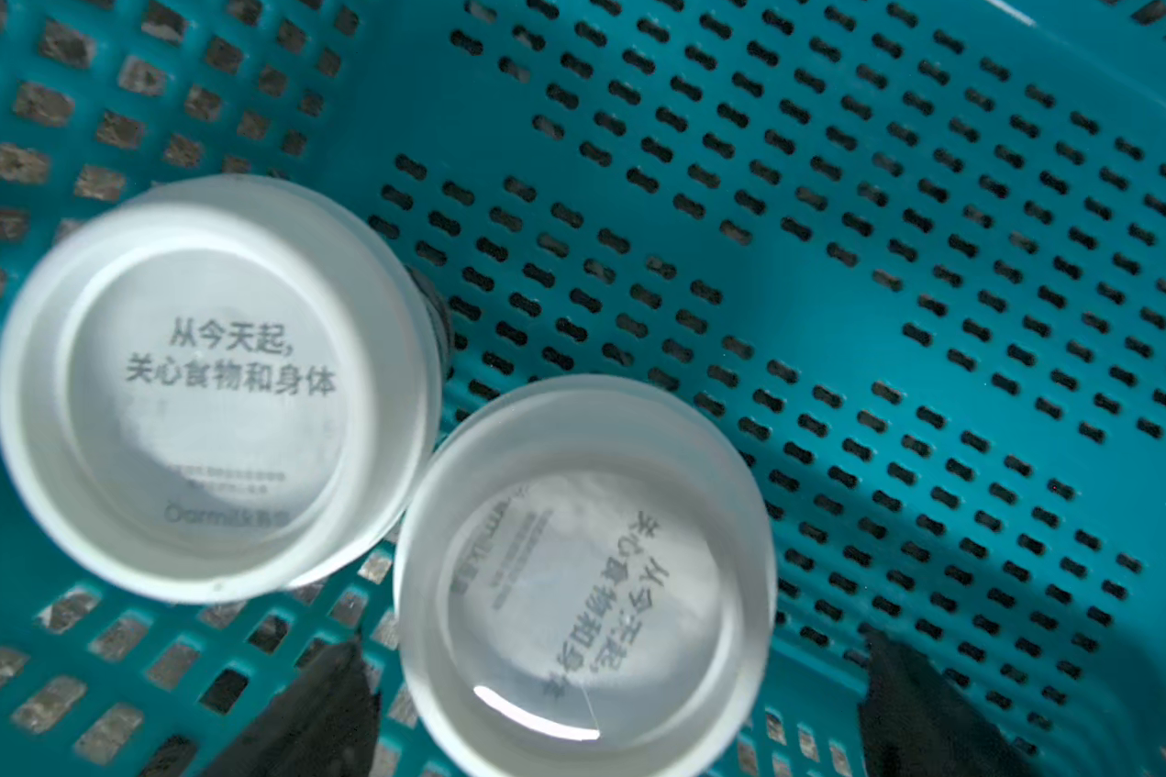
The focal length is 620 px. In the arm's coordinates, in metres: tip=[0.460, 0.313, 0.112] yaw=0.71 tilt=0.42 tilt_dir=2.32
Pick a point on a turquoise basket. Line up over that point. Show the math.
Turquoise basket: pixel (915, 101)
Where the gripper would land: (615, 594)
Error right in the image ≈ 0.085 m
Error up in the image ≈ 0.105 m
Image right, in the arm's axes = (cos(yaw), sin(yaw)) = (cos(0.71), sin(0.71)) = (0.758, 0.652)
Image up, in the arm's axes = (-sin(yaw), cos(yaw)) = (-0.652, 0.758)
Move = error right * image right + error up * image up = 0.085 * (0.758, 0.652) + 0.105 * (-0.652, 0.758) = (-0.004, 0.135) m
Target = tip + move = (0.460, 0.313) + (-0.004, 0.135) = (0.456, 0.448) m
Length of the move = sqrt((-0.004)^2 + 0.135^2) = 0.135 m
Already lined up (within 0.02 m)? 0.135 >= 0.02, so no
